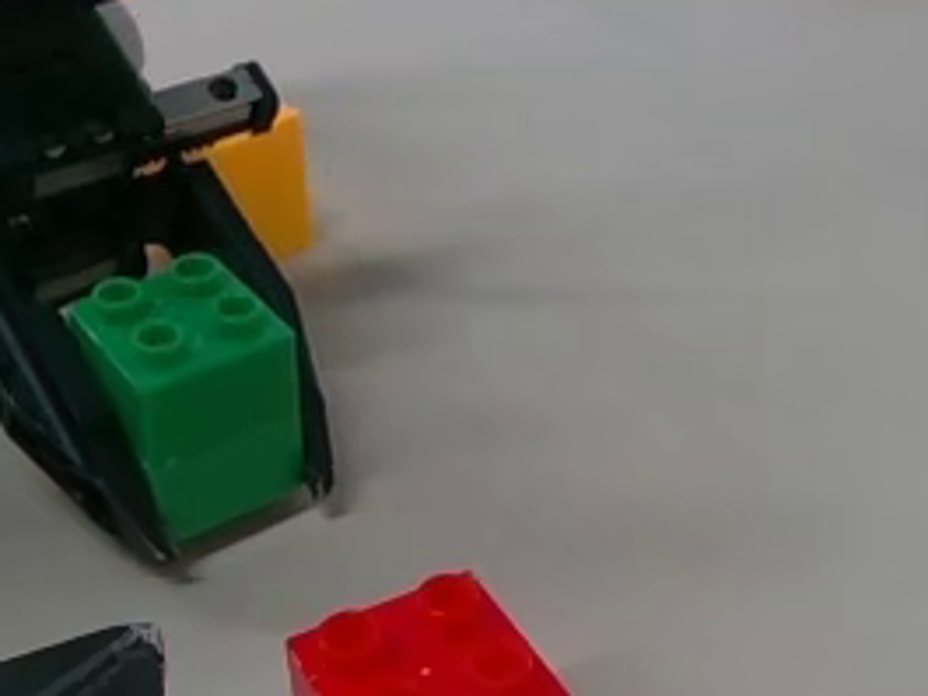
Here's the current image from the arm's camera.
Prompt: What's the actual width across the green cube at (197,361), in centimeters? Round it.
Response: 3 centimeters

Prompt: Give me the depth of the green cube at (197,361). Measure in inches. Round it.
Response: 10 inches

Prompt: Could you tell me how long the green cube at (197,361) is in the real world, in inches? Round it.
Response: 2 inches

